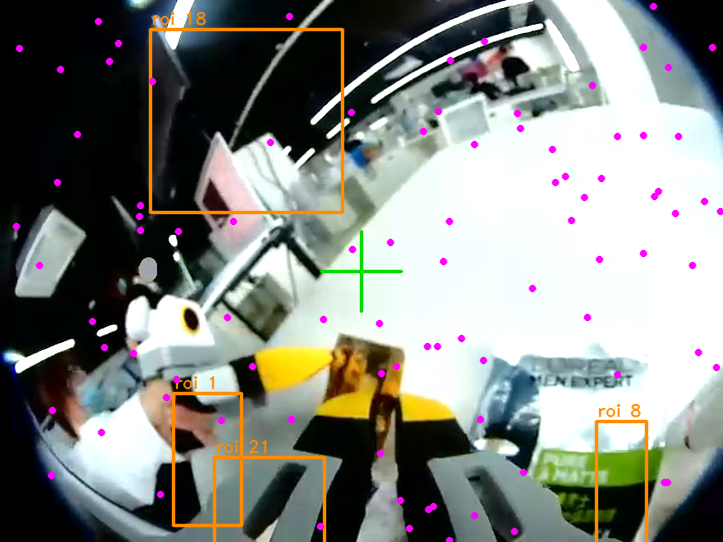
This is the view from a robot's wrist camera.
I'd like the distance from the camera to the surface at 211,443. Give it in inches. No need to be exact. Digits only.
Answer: 5
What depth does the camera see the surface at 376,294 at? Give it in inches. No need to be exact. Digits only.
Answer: 11
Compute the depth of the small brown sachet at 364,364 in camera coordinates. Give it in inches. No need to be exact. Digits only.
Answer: 5
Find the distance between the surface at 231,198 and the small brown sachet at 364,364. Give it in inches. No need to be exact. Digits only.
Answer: 20
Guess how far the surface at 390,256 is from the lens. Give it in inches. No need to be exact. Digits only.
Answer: 13
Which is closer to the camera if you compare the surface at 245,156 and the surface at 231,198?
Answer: surface at 231,198
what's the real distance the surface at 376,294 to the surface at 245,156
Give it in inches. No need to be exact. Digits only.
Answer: 151
